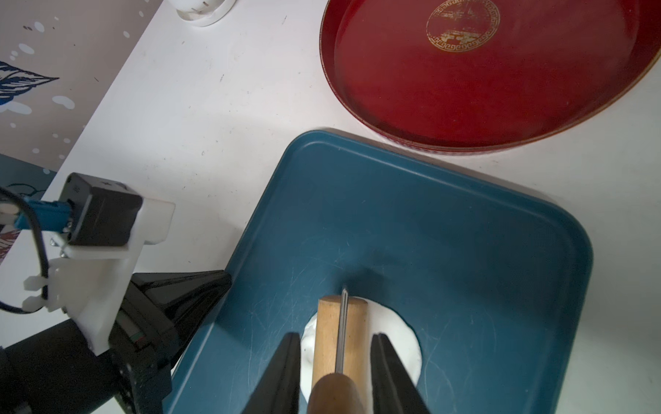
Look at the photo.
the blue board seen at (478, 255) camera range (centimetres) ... 18.9
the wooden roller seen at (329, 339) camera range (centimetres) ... 16.6
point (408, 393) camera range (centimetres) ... 6.7
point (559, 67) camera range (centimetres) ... 20.1
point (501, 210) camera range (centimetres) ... 19.1
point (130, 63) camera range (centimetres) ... 42.2
